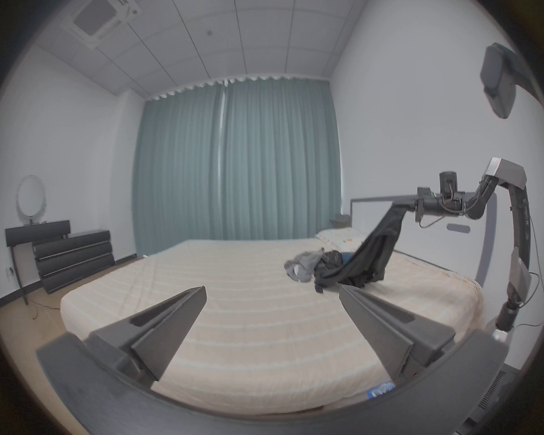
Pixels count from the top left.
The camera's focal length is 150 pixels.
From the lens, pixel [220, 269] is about 84.2 cm away.
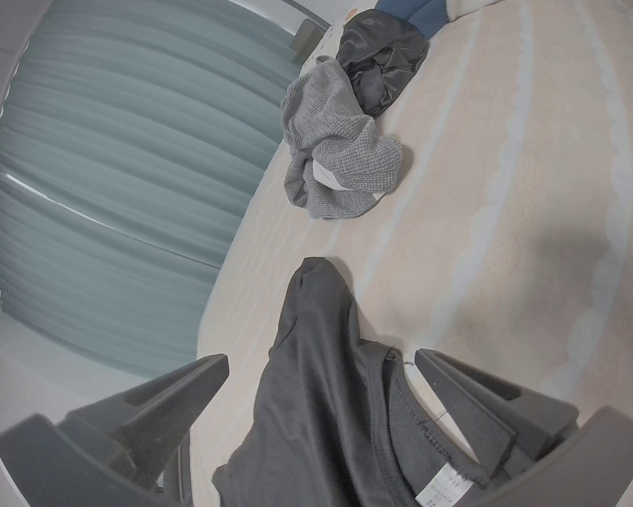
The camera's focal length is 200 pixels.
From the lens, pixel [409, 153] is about 17.9 cm away.
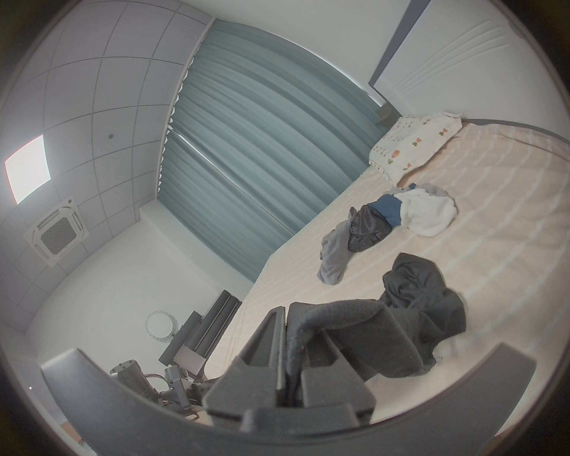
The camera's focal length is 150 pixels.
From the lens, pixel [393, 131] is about 77.8 cm away.
